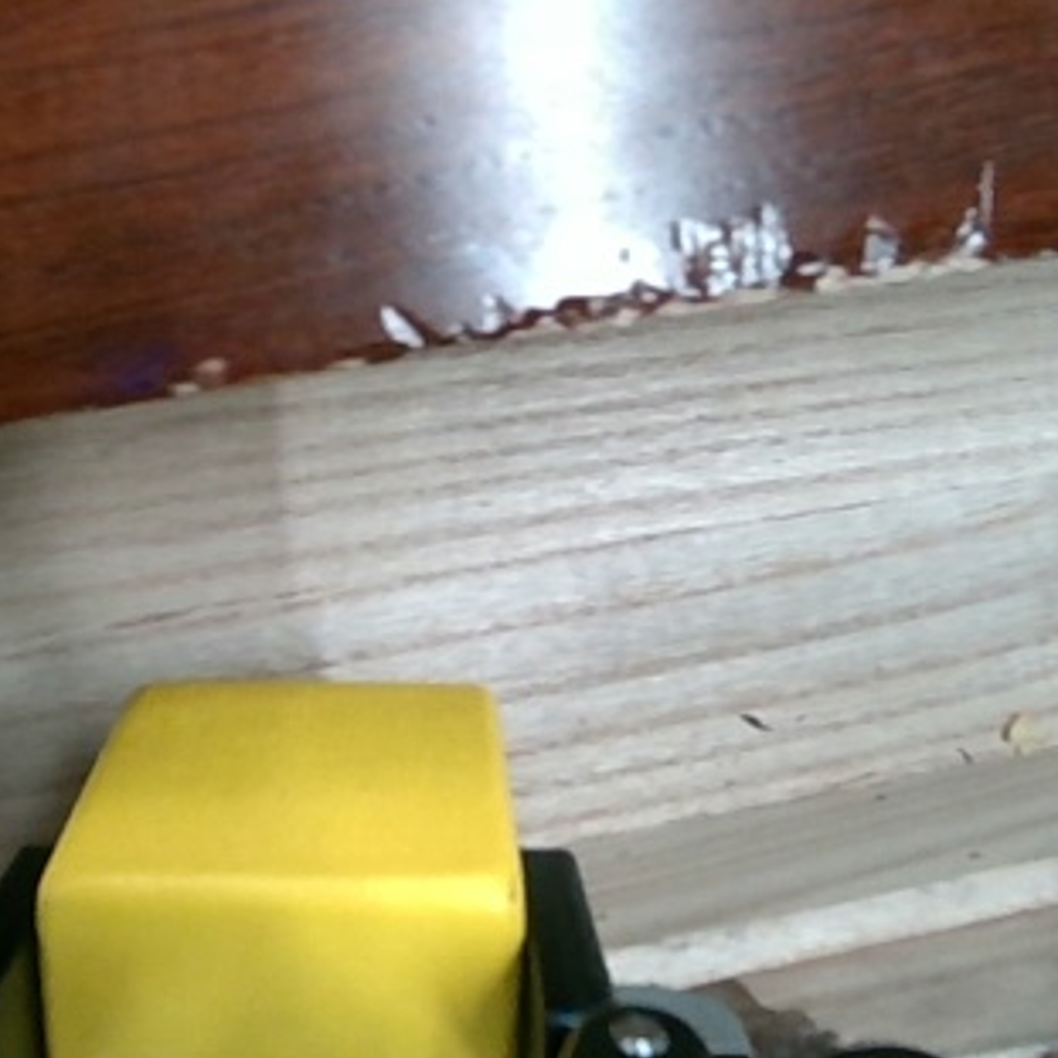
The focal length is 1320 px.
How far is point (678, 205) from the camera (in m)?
0.148
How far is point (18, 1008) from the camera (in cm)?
13.4
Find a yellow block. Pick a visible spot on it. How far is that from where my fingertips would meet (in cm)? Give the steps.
Where the fingertips would meet: at (302, 923), depth ≈ 16.4 cm
Yellow block: at (287, 889), depth ≈ 13.0 cm
Ahead = object depth - fingertip depth = 13.0 - 16.4 = -3.4 cm
Right of the fingertips ≈ 0.1 cm
Down from the fingertips ≈ -1.6 cm
Total distance = √(ahead² + right² + down²) = √((-3.4)² + 0.1² + (-1.6)²) = 3.8 cm
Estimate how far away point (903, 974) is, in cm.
20.5
